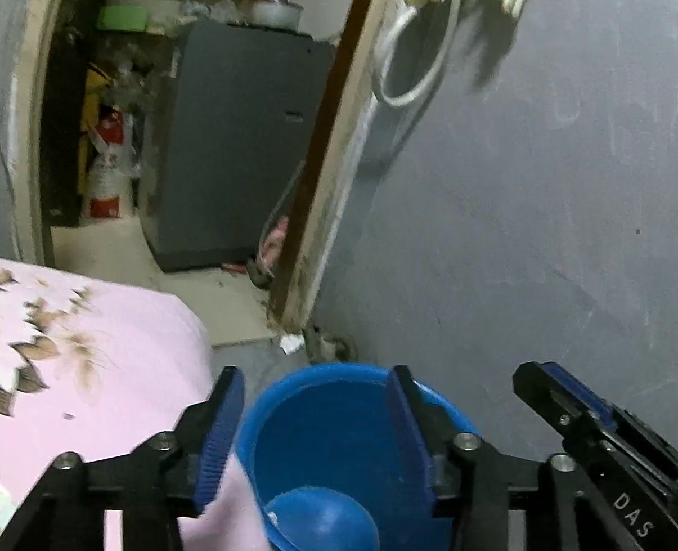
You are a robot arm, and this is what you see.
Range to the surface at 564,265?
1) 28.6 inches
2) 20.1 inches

2

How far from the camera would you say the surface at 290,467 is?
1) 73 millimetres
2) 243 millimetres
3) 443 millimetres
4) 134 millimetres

3

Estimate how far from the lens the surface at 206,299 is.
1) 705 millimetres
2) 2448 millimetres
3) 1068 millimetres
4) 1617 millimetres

3

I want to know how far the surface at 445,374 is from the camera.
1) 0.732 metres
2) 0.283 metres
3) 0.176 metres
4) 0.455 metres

1

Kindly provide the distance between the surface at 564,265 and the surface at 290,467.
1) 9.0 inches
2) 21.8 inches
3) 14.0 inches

2

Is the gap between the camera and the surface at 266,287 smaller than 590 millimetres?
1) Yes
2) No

2

